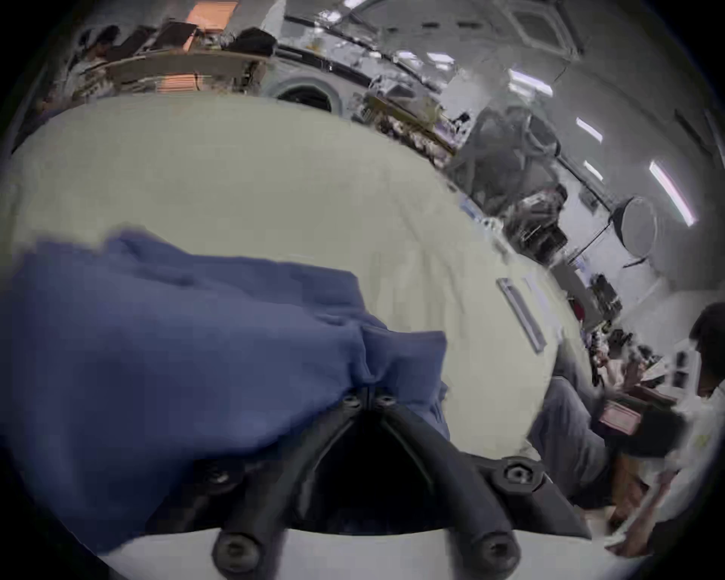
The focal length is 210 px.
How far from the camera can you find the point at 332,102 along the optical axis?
0.92 m

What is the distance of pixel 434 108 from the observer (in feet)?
3.55

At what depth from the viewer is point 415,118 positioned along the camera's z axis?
3.568 ft
